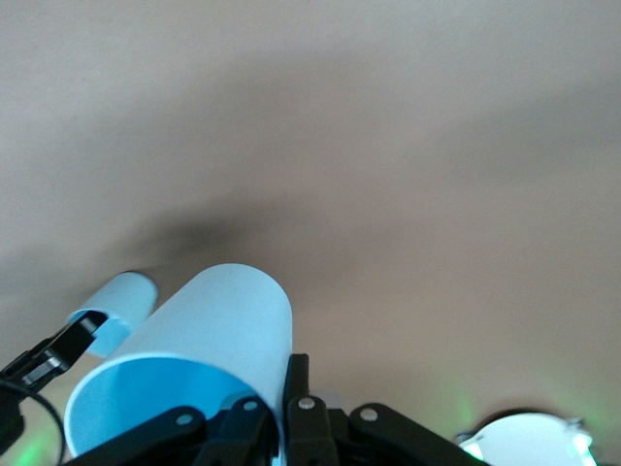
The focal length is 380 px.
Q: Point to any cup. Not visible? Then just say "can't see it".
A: [204, 335]
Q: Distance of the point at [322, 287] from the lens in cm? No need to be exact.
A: The point at [322, 287] sits about 47 centimeters away.
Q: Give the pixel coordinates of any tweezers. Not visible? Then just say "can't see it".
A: can't see it
